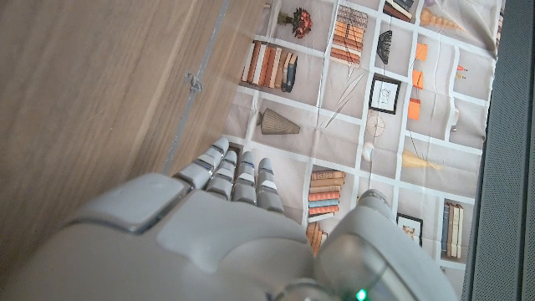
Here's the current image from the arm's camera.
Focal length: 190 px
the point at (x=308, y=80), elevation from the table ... 20.4 centimetres
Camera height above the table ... 12.5 centimetres
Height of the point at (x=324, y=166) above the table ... 32.7 centimetres
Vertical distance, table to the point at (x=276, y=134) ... 15.6 centimetres
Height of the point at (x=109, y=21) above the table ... 0.0 centimetres
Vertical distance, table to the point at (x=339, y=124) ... 33.9 centimetres
